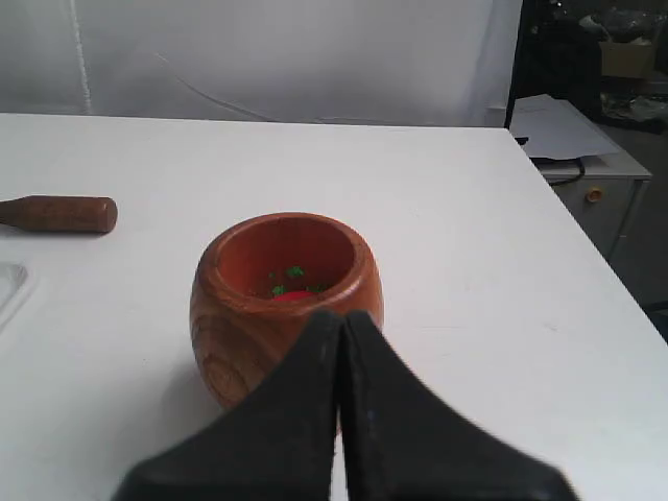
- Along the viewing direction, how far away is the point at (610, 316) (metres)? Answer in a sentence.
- The camera sees the point at (610, 316) at a depth of 0.394m.
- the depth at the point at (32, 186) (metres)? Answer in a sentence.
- From the viewpoint of this photo, the point at (32, 186) is 0.521m away.
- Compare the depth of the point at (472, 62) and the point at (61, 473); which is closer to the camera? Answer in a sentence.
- Weighing the point at (472, 62) against the point at (61, 473) for camera distance, the nearer is the point at (61, 473).
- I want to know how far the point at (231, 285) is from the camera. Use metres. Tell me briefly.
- The depth of the point at (231, 285) is 0.270m.
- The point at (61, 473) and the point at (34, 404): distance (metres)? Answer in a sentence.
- Measured in 3D, the distance from the point at (61, 473) to the point at (34, 404) is 0.054m.
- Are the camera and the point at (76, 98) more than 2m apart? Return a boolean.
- False
